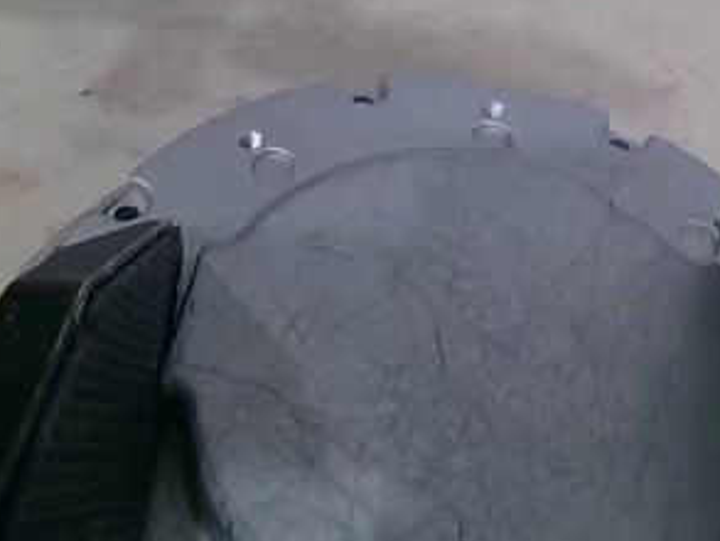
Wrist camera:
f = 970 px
<question>Depth check: is pixel (389, 207) in front of pixel (20, 82) from the camera's point of view?
1. Yes
2. No</question>
<answer>1.</answer>
<question>What's the depth of pixel (399, 104) in this frame?
1. 3 centimetres
2. 12 centimetres
3. 6 centimetres</question>
<answer>2.</answer>
<question>Out of pixel (379, 43) and pixel (664, 379), which is closer in?
1. pixel (664, 379)
2. pixel (379, 43)</question>
<answer>1.</answer>
